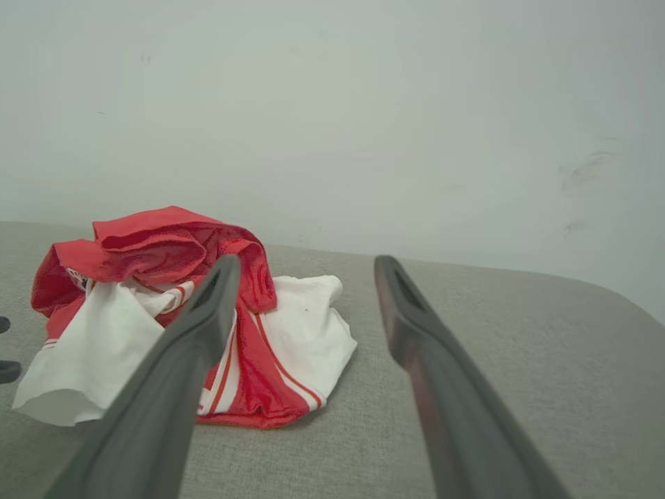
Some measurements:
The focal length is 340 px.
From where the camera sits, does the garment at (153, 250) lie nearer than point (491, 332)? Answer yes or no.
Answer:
yes
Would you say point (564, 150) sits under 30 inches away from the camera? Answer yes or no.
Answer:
yes
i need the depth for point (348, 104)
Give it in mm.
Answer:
552 millimeters from the camera.
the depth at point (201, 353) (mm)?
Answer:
It's about 77 millimeters away.
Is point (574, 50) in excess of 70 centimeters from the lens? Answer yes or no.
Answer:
no
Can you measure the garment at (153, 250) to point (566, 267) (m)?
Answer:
About 0.687 meters apart.
